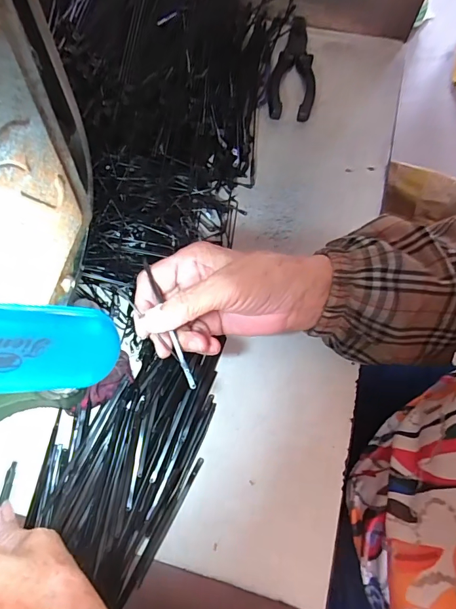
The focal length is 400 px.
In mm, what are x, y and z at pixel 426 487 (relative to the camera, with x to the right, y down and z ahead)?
(152, 143, 307)

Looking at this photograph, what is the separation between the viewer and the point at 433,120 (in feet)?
5.66

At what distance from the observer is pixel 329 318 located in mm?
308

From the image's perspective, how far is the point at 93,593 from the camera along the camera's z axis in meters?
0.21

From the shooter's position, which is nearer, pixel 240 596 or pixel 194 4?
pixel 240 596

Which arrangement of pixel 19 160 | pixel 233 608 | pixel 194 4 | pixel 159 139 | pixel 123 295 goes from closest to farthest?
pixel 19 160, pixel 233 608, pixel 123 295, pixel 159 139, pixel 194 4

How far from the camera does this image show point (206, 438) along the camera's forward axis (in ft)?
1.01

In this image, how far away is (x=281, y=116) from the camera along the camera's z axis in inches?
18.49

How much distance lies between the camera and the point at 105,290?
1.191ft

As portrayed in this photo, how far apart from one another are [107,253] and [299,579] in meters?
0.31

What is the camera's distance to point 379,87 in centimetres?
51.5

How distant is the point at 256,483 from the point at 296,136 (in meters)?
0.37

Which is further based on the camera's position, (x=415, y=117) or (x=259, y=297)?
(x=415, y=117)

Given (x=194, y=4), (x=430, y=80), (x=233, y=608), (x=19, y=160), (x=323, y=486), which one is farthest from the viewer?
(x=430, y=80)

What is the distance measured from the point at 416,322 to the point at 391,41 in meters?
0.41

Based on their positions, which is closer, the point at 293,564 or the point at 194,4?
the point at 293,564

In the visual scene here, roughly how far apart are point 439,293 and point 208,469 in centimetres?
21.7

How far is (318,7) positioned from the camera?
0.54 metres

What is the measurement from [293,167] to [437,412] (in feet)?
0.91

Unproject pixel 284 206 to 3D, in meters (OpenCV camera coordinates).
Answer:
(0.055, -0.096, 0.421)

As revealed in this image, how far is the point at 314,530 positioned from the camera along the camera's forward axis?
0.28 m

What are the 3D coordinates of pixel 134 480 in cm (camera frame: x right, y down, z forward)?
(-7.0, 13.2, 27.9)

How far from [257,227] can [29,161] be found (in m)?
0.28
